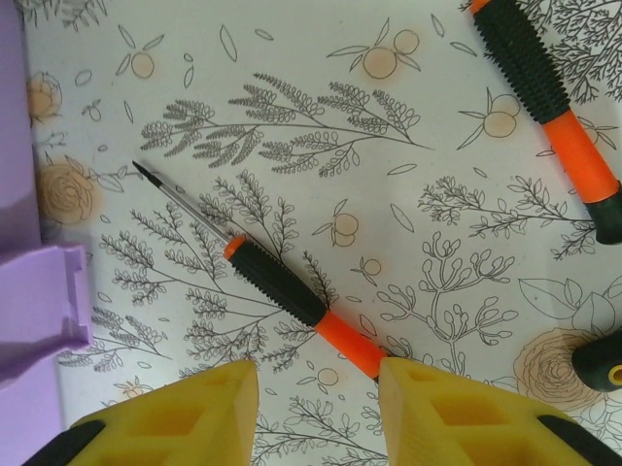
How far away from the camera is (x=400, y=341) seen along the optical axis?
0.521 feet

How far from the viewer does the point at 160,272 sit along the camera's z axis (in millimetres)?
165

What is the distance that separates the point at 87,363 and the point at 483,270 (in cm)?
18.5

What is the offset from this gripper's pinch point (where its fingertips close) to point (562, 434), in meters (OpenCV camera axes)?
(0.037, -0.005, -0.036)

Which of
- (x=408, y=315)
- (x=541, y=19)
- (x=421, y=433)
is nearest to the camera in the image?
(x=421, y=433)

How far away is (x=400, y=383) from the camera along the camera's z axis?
0.07 m

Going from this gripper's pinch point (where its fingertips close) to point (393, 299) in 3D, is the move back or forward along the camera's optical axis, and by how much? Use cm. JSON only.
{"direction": "forward", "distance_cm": 6.1}

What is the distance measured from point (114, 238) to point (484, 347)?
0.16 metres

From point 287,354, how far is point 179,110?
11.1cm

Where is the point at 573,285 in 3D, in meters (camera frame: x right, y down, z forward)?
(0.100, 0.021, 0.145)

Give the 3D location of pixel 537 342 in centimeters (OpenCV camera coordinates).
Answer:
(9.0, 4.4, 15.2)

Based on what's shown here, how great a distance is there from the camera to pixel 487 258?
146 millimetres

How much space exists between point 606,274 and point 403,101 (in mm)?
101

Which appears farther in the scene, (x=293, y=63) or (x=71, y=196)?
(x=71, y=196)

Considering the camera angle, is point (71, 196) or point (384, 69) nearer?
point (384, 69)

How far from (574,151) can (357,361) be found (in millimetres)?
108

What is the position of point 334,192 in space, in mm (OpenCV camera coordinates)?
(8, -15, 147)

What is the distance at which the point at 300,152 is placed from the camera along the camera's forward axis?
0.476 ft

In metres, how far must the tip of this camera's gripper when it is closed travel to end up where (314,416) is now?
0.09

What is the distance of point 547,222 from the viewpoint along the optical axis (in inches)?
5.52

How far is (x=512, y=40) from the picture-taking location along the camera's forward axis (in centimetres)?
11.8

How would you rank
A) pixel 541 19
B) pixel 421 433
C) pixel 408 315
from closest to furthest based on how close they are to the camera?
pixel 421 433 → pixel 541 19 → pixel 408 315

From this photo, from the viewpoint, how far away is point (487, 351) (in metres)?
0.15

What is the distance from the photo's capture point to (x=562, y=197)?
0.14 m

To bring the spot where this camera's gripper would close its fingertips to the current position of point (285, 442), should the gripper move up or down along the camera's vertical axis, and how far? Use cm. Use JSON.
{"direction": "down", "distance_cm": 6.4}

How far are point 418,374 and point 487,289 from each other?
0.08m

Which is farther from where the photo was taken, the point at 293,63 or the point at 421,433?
the point at 293,63
